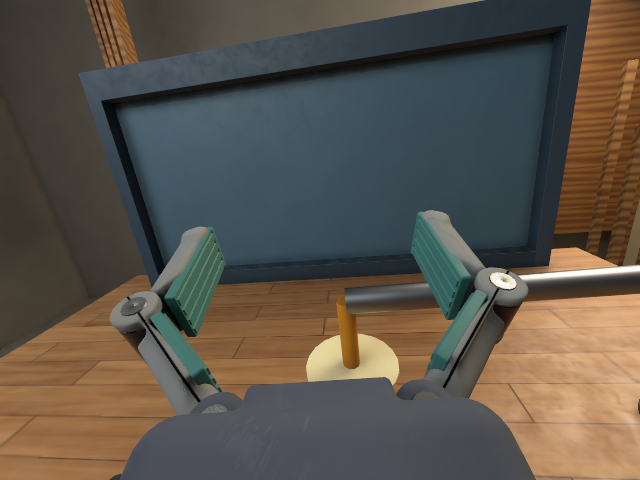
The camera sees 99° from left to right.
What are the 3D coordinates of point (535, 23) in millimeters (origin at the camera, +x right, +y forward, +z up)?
(582, 738, 585)

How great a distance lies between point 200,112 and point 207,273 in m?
1.01

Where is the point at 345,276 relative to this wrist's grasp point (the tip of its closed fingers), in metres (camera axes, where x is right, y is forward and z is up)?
(0.099, 0.902, -0.140)

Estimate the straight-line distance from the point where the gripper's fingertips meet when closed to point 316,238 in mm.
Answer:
918

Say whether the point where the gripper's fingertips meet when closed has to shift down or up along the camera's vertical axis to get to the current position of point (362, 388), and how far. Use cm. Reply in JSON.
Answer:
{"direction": "down", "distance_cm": 3.2}

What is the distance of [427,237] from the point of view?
0.386 feet

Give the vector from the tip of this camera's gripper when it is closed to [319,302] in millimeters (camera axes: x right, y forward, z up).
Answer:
(0, 755, -205)

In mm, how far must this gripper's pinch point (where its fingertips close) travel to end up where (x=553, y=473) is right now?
531

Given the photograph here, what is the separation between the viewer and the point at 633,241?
2110 mm

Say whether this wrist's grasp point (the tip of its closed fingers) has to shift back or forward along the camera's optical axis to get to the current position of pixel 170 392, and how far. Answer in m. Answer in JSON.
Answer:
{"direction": "back", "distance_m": 0.060}

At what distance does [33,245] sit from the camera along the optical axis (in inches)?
102.71

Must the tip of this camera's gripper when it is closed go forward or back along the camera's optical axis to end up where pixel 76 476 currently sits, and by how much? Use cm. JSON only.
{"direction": "forward", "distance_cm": 32.0}

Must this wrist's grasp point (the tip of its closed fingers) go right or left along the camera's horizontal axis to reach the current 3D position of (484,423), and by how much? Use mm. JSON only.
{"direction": "right", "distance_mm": 30}

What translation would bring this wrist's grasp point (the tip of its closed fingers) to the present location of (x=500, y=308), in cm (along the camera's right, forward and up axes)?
(5.9, -4.9, -2.3)

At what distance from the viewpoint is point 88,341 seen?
2.724 feet

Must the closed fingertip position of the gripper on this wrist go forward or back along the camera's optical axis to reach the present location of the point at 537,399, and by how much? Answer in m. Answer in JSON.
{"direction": "forward", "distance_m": 0.356}

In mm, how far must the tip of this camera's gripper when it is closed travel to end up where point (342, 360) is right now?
311

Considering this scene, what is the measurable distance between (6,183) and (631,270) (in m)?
3.85

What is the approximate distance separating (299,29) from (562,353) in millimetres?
2455

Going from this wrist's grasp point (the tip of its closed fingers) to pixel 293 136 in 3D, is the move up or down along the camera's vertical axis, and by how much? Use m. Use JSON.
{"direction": "up", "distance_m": 0.357}
